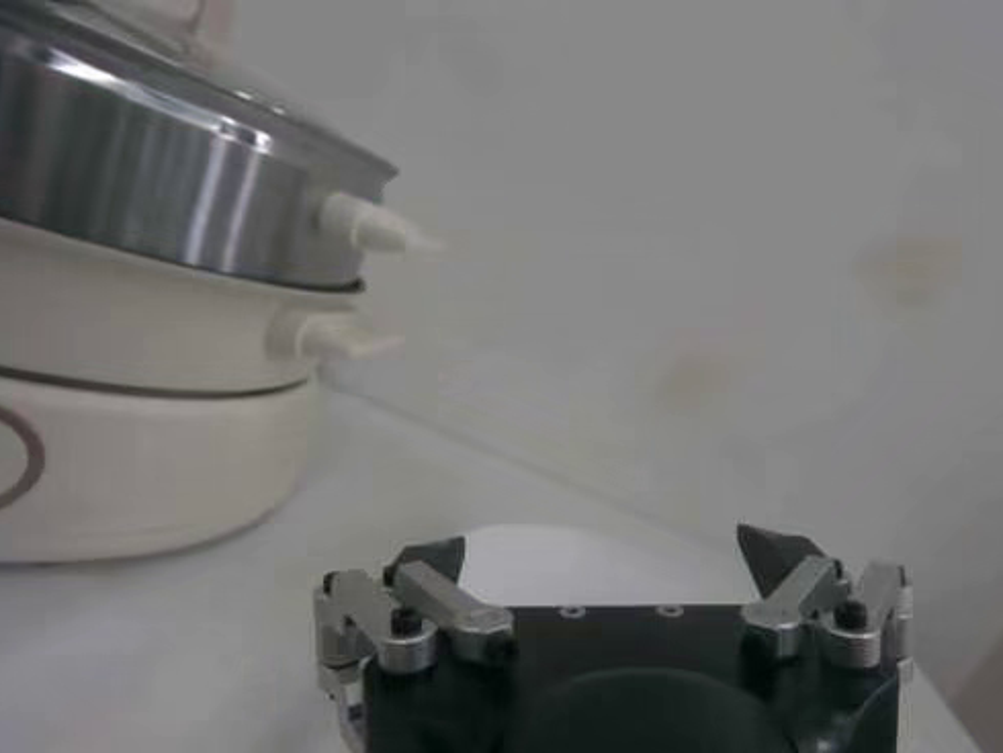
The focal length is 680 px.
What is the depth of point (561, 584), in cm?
44.4
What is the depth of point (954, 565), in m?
0.665
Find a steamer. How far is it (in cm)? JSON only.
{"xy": [99, 176], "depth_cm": 24.5}
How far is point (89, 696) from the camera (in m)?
0.248
